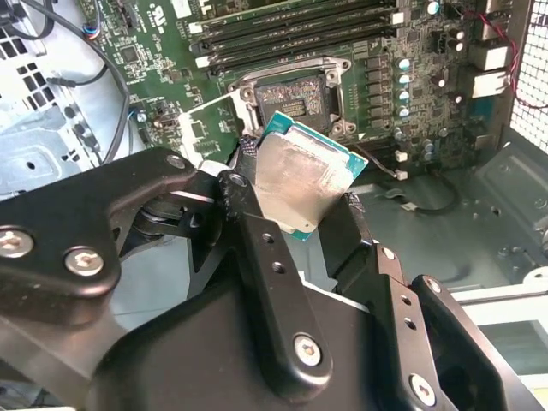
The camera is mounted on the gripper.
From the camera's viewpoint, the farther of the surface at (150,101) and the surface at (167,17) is the surface at (150,101).
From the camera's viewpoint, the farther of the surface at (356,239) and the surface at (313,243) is the surface at (313,243).
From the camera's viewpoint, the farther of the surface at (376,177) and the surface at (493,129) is the surface at (376,177).
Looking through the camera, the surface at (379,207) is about 31.6 centimeters away.
